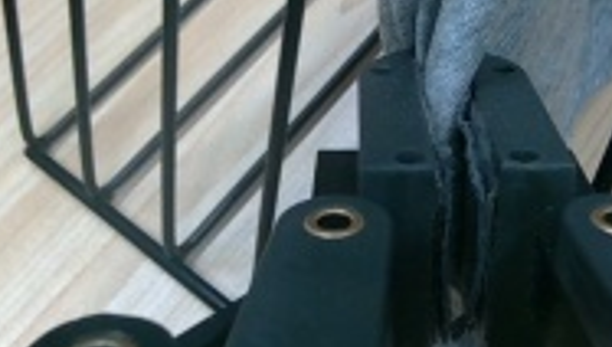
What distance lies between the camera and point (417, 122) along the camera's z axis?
93mm

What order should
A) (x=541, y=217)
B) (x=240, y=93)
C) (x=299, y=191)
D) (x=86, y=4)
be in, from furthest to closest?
(x=86, y=4) → (x=240, y=93) → (x=299, y=191) → (x=541, y=217)

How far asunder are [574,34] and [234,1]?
133 millimetres

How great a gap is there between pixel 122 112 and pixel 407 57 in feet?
0.451

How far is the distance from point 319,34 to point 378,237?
0.167 meters

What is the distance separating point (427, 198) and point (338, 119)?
0.431ft

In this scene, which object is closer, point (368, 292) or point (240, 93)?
point (368, 292)

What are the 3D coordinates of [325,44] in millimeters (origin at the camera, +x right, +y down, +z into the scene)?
(7, -42, 229)

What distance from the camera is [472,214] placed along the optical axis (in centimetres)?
9.3

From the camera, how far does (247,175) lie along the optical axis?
21.0 centimetres

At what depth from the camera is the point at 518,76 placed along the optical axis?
0.339 ft

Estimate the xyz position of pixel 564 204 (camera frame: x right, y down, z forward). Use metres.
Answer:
(0.031, 0.004, 0.082)

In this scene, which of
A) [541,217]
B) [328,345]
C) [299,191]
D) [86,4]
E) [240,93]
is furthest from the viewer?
[86,4]

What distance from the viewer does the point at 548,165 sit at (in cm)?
8.1

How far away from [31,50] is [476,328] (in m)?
0.204

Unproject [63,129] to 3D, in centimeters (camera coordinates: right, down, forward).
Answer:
(-7.4, -1.4, 23.0)

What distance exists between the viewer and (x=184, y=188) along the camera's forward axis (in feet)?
0.699

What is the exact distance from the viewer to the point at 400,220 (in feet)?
0.279

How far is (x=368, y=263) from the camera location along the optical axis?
70mm

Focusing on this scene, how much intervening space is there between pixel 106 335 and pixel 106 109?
177 mm

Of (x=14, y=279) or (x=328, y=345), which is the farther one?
(x=14, y=279)

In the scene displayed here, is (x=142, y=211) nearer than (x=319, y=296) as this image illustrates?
No

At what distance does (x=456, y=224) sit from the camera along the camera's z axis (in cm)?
9.8
